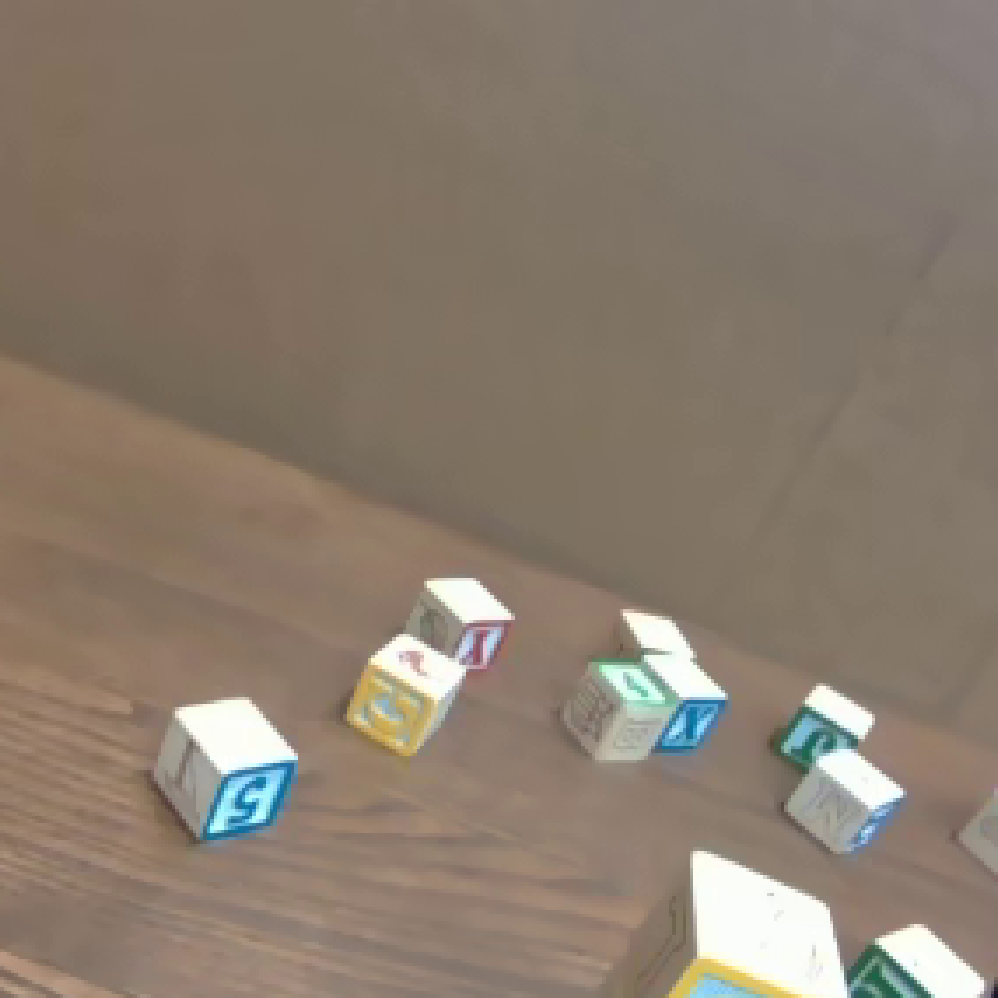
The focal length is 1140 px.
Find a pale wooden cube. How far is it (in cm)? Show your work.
Location: (849, 800)
Edges: (817, 835), (872, 767)
Span in pixels = √((872 - 817)² + (835 - 767)²) = 87 px
Physical span ≈ 3.7 cm
Depth = focal length × physical span / span in pixels = 1140 × 3.7 / 87 = 48.5 cm
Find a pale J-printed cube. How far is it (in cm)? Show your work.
Location: (225, 768)
Edges: (180, 709), (266, 824)
Span in pixels = √((266 - 180)² + (824 - 709)²) = 144 px
Physical span ≈ 4.6 cm
Depth = focal length × physical span / span in pixels = 1140 × 4.6 / 144 = 36.4 cm
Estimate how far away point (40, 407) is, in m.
0.574
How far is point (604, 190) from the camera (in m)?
0.551
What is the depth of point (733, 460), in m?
0.600
